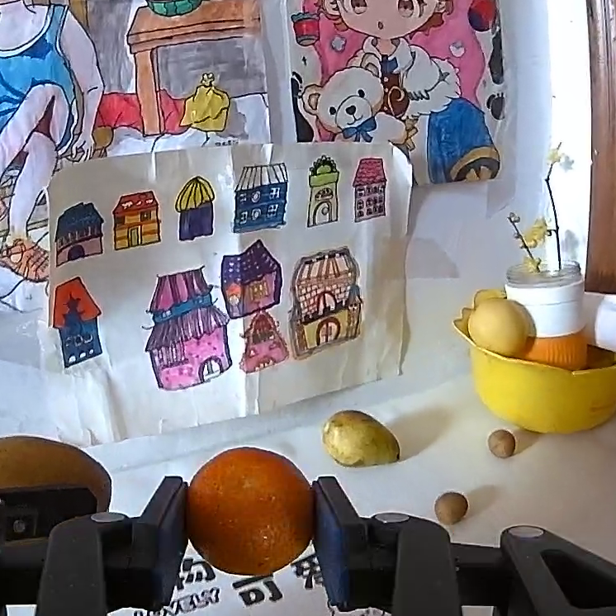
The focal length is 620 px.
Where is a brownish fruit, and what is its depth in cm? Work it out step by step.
Position in the image: (249, 499)
Endpoints: (250, 447), (250, 575)
Size in the image = 575 - 447 = 128 px
Actual size ≈ 2.8 cm
Distance from the camera = focal length * actual size / size in the image = 620 * 2.8 / 128 = 13.6 cm
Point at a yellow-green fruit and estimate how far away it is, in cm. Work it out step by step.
Position in the image: (355, 437)
Endpoints: (322, 440), (394, 436)
Size in the image = sqrt((394 - 322)^2 + (440 - 436)^2) = 72 px
Actual size ≈ 6.8 cm
Distance from the camera = focal length * actual size / size in the image = 620 * 6.8 / 72 = 58.6 cm
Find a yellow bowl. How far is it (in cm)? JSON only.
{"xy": [529, 395], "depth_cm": 54.9}
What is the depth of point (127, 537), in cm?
10.3
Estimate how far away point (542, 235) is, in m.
0.613
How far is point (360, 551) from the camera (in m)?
0.102
